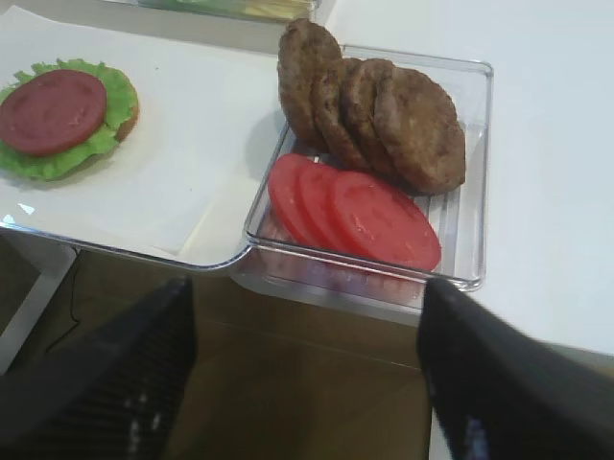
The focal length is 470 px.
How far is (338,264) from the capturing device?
26.1cm

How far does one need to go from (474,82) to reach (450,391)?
0.361 meters

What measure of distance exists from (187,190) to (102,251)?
7.4 cm

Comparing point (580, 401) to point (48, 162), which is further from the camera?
point (48, 162)

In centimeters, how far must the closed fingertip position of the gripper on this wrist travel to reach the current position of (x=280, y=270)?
17.6

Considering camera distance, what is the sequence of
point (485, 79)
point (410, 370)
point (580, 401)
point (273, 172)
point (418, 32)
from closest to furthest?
point (580, 401) → point (273, 172) → point (485, 79) → point (418, 32) → point (410, 370)

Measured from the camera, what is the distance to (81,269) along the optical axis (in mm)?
1255

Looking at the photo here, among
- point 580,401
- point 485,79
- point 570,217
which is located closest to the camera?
point 580,401

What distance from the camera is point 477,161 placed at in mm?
354

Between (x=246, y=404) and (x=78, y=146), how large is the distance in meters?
0.914

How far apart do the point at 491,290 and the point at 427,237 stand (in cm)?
5.4

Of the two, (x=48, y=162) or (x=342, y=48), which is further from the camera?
(x=342, y=48)

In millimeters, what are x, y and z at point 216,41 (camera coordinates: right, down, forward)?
(-88, -164, 443)

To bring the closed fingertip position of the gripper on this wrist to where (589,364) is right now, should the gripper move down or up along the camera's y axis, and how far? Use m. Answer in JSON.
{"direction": "down", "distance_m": 0.063}

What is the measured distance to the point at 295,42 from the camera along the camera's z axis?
0.306m

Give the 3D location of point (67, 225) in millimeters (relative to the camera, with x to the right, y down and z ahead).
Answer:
(-166, 7, 324)

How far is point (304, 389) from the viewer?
1.124 m

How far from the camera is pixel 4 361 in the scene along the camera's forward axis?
3.598ft

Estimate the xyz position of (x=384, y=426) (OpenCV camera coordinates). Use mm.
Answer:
(169, 479, 1067)

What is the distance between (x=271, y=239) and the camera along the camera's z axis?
0.261 meters

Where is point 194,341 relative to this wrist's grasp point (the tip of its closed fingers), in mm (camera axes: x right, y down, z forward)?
(-29, 7, -1)

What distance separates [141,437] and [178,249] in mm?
230

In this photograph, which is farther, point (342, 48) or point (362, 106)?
point (342, 48)

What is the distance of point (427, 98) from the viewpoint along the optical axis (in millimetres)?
332

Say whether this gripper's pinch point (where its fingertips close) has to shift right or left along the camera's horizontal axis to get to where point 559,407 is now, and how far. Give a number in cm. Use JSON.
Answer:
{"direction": "right", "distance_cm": 3.3}

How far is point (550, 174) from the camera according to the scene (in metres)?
0.347

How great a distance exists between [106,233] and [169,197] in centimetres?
4.8
